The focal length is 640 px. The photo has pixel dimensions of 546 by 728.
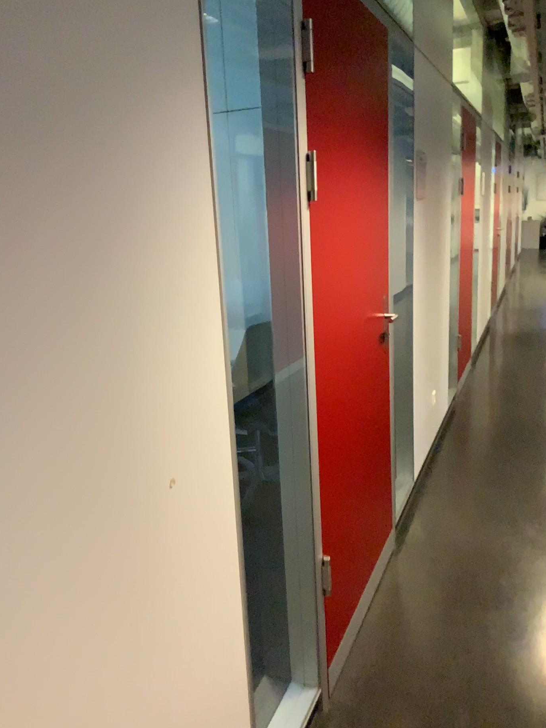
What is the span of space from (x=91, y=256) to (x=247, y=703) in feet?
3.74

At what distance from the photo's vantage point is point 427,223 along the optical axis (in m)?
3.34

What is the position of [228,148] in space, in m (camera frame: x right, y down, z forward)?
(-0.11, -0.56, 1.63)

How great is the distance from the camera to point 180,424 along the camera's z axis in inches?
43.3

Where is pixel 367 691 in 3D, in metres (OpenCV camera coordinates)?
(0.29, 1.02, 2.00)

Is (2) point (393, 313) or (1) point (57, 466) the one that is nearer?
(1) point (57, 466)

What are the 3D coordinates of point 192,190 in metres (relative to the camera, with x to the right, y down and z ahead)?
(-0.14, -0.30, 1.10)

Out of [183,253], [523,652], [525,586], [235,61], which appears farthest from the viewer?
[525,586]

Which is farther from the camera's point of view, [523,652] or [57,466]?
[523,652]

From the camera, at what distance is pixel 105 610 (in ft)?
3.03

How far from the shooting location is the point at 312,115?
1682 millimetres

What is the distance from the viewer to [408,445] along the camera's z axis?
129 inches

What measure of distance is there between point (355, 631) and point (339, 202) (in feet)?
4.85

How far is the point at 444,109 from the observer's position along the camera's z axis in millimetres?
3556

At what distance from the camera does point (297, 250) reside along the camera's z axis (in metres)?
1.65

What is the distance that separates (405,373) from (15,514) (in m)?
2.62

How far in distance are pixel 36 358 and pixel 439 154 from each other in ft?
10.3

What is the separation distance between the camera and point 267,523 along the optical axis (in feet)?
6.20

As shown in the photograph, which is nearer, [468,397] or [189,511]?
[189,511]

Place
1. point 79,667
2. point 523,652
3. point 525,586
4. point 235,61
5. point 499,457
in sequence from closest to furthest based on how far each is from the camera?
point 79,667 < point 235,61 < point 523,652 < point 525,586 < point 499,457

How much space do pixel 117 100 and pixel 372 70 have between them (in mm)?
1579

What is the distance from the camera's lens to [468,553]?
273cm

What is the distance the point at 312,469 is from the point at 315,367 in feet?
0.96
